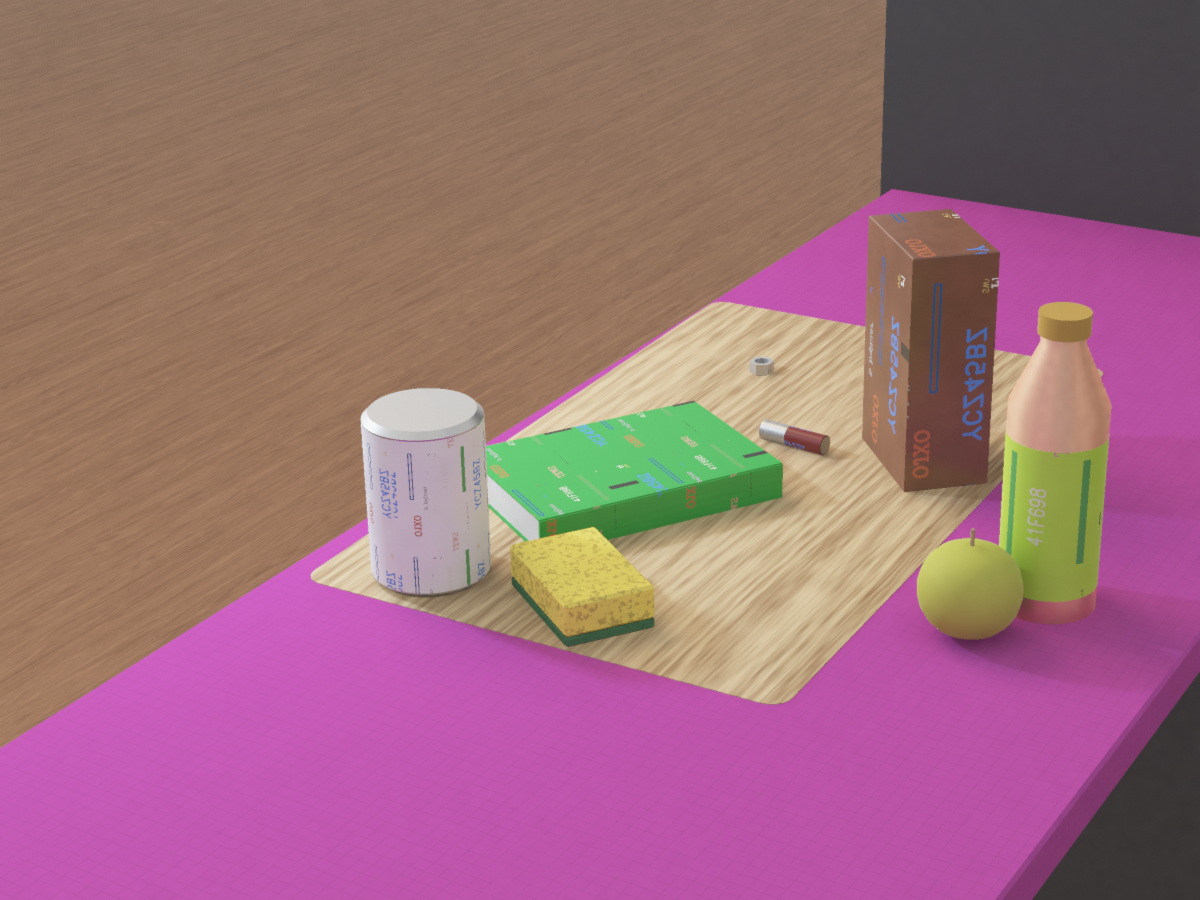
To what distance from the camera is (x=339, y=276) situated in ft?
13.544

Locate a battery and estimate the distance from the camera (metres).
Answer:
[794,437], 1.524 metres

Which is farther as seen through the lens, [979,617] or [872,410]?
[872,410]

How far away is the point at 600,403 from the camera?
1612 millimetres

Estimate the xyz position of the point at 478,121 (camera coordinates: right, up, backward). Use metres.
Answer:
(-0.278, 0.752, -5.071)

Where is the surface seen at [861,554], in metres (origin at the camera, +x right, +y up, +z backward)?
(0.163, -0.065, -1.383)

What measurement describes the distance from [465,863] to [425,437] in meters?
0.298

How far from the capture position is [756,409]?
62.84 inches

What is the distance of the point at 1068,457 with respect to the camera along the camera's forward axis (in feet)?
4.112

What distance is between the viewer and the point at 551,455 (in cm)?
147.0

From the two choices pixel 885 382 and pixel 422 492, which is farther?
pixel 885 382

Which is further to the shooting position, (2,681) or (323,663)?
(2,681)

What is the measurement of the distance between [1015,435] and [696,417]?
0.308 m

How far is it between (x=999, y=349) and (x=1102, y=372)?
85mm

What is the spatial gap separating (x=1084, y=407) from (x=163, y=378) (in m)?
2.639

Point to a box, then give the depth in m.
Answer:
(929, 348), 1.424 m

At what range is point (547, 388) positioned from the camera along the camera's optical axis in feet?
11.849

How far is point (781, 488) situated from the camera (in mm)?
1458

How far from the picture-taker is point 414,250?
13.959 feet
